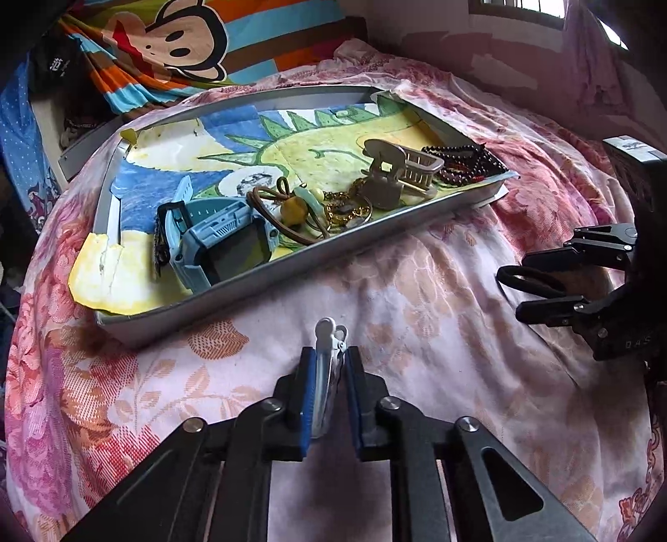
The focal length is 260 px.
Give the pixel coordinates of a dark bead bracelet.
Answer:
[463, 162]

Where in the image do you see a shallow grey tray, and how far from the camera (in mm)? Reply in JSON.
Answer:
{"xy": [291, 267], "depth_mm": 124}

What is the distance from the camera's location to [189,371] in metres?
0.103

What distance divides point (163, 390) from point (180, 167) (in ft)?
0.660

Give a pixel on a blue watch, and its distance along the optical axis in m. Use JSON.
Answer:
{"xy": [216, 247], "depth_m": 0.105}

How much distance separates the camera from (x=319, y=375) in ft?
0.345

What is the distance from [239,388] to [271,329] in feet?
0.108

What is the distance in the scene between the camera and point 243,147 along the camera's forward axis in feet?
0.700

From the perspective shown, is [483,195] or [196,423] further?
[483,195]

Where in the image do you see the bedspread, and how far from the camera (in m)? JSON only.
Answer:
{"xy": [417, 313], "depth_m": 0.128}

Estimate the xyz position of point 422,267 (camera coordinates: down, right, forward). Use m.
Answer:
(-0.014, 0.055, 0.145)

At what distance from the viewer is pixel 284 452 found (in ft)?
0.211

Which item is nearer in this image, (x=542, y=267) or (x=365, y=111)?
(x=542, y=267)

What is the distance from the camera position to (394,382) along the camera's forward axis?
0.354 feet

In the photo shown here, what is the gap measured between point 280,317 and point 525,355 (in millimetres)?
138

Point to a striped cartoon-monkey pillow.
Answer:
(184, 46)

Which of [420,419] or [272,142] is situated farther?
[272,142]

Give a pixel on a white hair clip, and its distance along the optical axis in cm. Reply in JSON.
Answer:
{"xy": [327, 346], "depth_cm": 11.4}

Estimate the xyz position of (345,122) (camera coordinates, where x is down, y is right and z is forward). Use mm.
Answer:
(-204, 19, 263)

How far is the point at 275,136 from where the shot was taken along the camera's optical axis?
229 mm

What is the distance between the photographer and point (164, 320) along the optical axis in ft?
0.328

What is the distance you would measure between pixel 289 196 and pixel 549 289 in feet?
0.623

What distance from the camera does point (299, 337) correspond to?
0.121m
